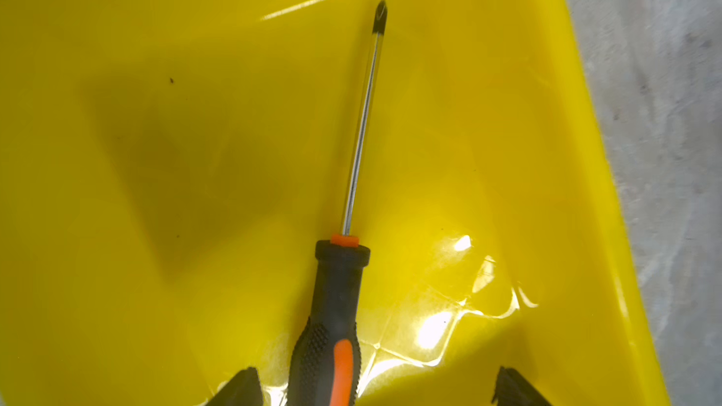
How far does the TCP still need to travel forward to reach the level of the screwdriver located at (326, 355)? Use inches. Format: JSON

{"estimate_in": 1.2}

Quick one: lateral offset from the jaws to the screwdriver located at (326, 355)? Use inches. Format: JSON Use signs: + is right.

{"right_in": -0.9}

